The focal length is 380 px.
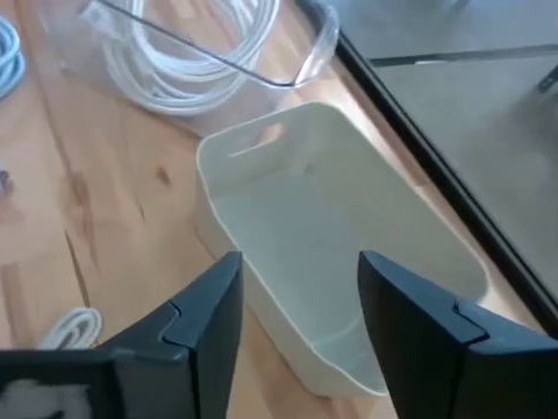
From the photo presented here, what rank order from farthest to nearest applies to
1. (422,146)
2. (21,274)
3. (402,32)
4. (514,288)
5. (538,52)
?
(538,52) > (402,32) > (422,146) > (514,288) > (21,274)

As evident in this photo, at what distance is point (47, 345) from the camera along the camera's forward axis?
0.753 ft

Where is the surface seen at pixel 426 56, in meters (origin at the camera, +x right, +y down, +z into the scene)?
(0.925, -0.962, 2.386)

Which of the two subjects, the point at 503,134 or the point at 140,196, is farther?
the point at 503,134

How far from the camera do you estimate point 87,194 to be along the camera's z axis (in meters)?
0.29

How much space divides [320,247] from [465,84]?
2.45 m

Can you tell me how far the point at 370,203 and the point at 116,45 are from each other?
0.27 m

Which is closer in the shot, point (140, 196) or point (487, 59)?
point (140, 196)

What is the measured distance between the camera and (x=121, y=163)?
31.7 centimetres

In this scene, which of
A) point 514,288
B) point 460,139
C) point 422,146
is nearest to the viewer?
point 514,288

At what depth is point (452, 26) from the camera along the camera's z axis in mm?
2712

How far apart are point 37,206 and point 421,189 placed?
0.36m

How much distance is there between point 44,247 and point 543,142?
8.801 ft

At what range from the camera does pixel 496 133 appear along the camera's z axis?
85.58 inches

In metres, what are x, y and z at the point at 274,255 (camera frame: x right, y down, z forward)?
(-0.003, 0.038, 0.311)

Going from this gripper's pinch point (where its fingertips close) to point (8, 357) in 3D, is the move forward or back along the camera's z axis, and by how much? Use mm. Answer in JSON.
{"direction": "back", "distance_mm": 75}

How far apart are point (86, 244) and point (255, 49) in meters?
0.21

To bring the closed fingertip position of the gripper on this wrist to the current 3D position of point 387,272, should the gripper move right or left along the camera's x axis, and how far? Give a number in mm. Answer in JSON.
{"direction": "right", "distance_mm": 18}

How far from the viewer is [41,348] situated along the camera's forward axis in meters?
0.23

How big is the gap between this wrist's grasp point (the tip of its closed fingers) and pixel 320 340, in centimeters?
19.2

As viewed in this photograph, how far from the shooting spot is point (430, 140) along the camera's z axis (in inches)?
17.33

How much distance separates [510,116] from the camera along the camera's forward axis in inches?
90.89

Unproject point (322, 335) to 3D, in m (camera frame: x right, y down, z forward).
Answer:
(0.033, 0.095, 0.285)

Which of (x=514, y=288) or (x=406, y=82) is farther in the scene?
(x=406, y=82)

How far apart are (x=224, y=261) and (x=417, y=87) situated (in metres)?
2.34

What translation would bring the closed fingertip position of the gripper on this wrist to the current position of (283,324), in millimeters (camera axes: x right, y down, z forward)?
(-6, 54, 129)

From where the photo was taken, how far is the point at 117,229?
0.937 ft
